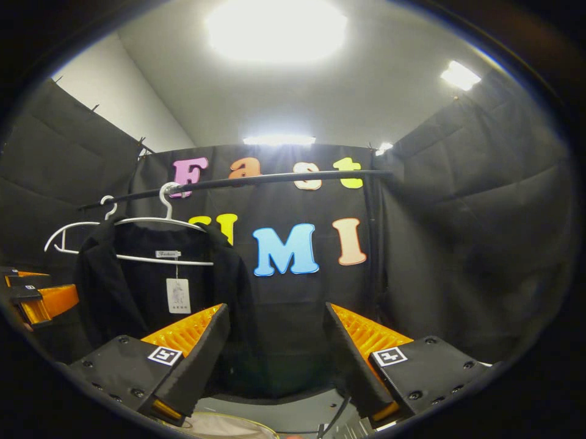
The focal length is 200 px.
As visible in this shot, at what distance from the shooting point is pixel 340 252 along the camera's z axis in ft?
3.371

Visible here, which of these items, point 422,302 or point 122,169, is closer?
point 422,302

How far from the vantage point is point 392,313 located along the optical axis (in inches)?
32.08

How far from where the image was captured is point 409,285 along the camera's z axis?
787mm

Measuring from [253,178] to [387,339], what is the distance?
35.3 centimetres

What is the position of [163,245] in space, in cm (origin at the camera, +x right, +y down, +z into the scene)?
(-27.5, 6.2, 34.7)

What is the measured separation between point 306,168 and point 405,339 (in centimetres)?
128.1

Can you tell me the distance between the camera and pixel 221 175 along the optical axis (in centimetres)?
120.2

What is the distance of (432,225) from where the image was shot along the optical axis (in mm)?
749

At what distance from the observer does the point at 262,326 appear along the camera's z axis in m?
0.856

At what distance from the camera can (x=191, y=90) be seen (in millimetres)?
1818

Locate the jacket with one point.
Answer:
(130, 286)

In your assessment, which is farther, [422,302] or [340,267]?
[340,267]

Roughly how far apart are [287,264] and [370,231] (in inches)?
20.77

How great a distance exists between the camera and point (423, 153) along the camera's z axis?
0.819m

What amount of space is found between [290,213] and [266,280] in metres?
0.451

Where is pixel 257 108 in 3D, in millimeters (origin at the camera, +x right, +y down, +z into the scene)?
(-468, -1805, 2351)

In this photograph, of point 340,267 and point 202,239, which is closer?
point 202,239
